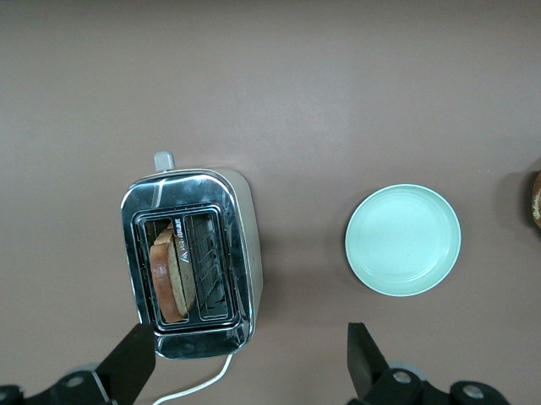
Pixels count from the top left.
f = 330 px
Please determine whether the toaster located at 192,258 is closer to the camera than the pale green plate located at 402,239. Yes or no? Answer: yes
Please determine whether point 117,351 is closer to the camera than point 421,44. Yes or no? Answer: yes
From where this photo was taken, how far away is point 385,173? Give it in metres. Use a full sentence. Answer: In this image, the depth of point 385,173 is roughly 0.574 m.
